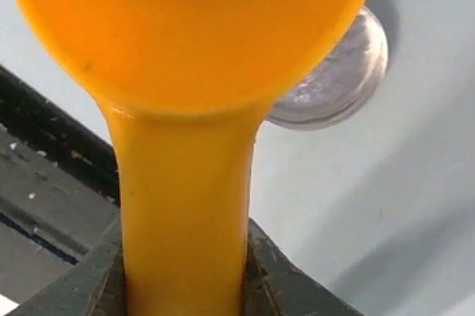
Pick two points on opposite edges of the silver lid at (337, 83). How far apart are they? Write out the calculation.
Physical size ≈ 7.4 cm
Edge pixels: (297, 128), (384, 32)
Size in pixels = sqrt((384 - 297)^2 + (128 - 32)^2) = 130 px
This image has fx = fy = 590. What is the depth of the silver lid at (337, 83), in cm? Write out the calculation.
Distance from the camera = focal length * physical size / size in pixels = 590 * 7.4 / 130 = 33.6 cm
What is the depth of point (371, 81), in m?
0.347
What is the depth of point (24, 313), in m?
0.088
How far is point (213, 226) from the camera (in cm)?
10.4
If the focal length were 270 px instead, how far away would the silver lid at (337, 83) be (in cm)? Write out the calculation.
Distance from the camera = focal length * physical size / size in pixels = 270 * 7.4 / 130 = 15.4 cm
